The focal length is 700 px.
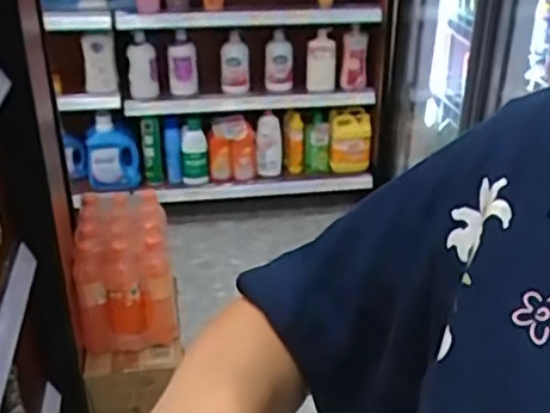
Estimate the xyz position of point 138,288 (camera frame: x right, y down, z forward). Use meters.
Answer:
(-0.272, 0.164, 1.406)

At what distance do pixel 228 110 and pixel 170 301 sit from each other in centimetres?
132.3

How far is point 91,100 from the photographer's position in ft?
8.164

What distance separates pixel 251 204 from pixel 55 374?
169.7 cm

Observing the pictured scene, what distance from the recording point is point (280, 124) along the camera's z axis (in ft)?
9.113

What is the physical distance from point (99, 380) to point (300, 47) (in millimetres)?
1581

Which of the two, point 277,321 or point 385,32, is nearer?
point 277,321

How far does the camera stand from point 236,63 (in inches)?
101.18

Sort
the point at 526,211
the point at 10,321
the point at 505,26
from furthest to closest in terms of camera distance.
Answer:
the point at 505,26, the point at 10,321, the point at 526,211

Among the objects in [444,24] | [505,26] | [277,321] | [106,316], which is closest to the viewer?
[277,321]

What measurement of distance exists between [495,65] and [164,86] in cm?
118.8

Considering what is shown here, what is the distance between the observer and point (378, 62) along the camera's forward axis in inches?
105.55

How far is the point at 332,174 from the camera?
2.969 meters

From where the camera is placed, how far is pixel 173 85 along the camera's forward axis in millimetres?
2461

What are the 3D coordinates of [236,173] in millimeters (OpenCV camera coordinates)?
(-157, -135, 2877)

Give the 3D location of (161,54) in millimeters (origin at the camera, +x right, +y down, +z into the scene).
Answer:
(-376, -505, 2330)

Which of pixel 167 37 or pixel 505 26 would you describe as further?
pixel 167 37

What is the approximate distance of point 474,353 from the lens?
23.0 cm

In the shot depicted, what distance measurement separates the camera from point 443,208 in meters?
0.274

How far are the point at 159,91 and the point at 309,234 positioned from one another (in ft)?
2.931

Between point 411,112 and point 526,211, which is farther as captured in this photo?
point 411,112

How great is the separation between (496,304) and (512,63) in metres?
1.759

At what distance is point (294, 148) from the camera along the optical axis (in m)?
2.889
